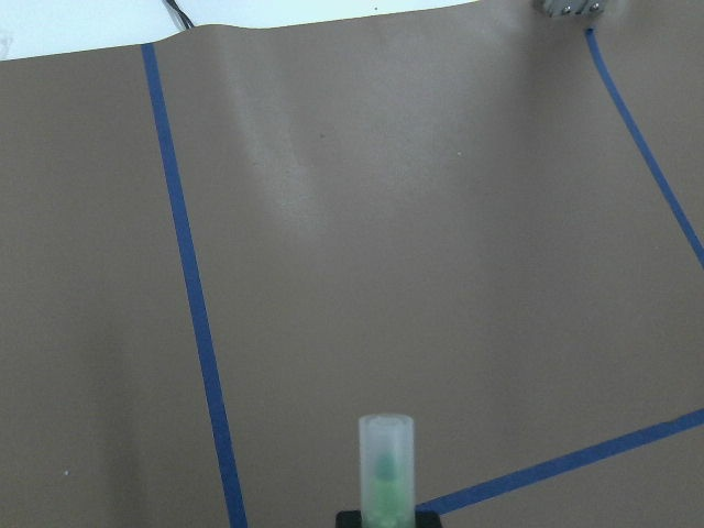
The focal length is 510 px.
The picture puts the spot at (688, 428) at a depth of 36.7 cm.
The distance of the spot at (645, 411) from the spot at (211, 442) is about 30.4 cm.
The spot at (530, 227) is at a depth of 41.0 cm.
